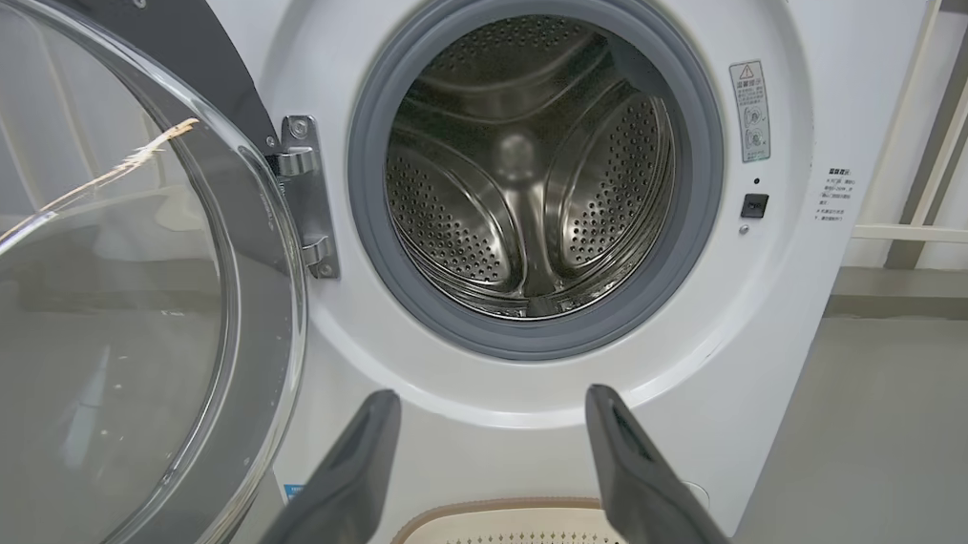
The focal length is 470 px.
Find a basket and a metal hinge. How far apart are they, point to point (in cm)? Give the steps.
Basket: pixel (556, 537), depth ≈ 52.4 cm
Metal hinge: pixel (301, 170), depth ≈ 36.1 cm
Difference in the image plane ≈ 41.7 cm
Depth difference = 52.4 − 36.1 = 16.3 cm
Straight-line distance = √(difference in the image plane² + depth difference²) = √(41.7² + 16.3²) = 44.8 cm
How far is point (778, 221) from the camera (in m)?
0.420
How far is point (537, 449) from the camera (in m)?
0.514
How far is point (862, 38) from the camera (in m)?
0.339
